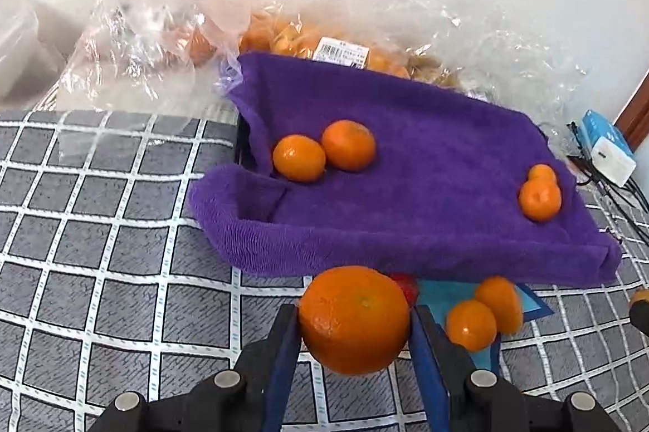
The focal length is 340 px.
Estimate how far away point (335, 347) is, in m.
0.103
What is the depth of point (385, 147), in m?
0.295
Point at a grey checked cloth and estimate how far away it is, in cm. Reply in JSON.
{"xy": [79, 284], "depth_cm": 14.8}
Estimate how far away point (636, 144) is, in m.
0.543
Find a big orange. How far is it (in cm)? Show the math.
Position in the image: (351, 312)
Opposite edges: (298, 320), (409, 320)
Span in pixels = 409 - 298 = 111 px
Real span ≈ 3.7 cm
Distance = focal length * real span / span in pixels = 340 * 3.7 / 111 = 11.3 cm
